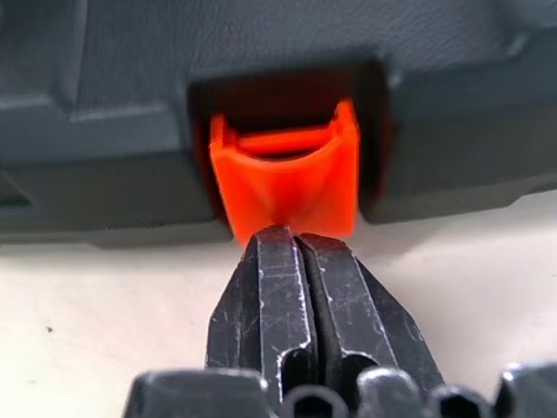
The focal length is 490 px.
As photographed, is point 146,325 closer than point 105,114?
No

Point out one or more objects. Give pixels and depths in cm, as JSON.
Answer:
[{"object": "orange latch", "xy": [285, 174], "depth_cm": 8.9}]

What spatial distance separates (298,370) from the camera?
0.062m

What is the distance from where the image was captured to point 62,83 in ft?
0.280

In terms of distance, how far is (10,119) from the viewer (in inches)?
3.35

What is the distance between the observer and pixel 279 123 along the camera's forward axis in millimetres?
94

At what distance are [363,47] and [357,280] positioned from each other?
3.8 centimetres

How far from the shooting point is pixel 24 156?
3.36 inches

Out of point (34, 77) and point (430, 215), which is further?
point (430, 215)

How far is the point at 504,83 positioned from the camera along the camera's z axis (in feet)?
0.264

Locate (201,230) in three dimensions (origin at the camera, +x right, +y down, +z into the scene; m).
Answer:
(-0.019, 0.005, 0.120)

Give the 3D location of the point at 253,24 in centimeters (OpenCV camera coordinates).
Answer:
(-0.4, -3.2, 8.5)

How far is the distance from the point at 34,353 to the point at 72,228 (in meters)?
0.037

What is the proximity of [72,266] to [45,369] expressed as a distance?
2.8 centimetres

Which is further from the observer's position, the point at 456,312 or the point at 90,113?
the point at 456,312

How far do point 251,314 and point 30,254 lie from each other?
0.317ft

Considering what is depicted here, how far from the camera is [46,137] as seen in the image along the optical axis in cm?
8.4

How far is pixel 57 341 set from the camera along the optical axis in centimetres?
12.6
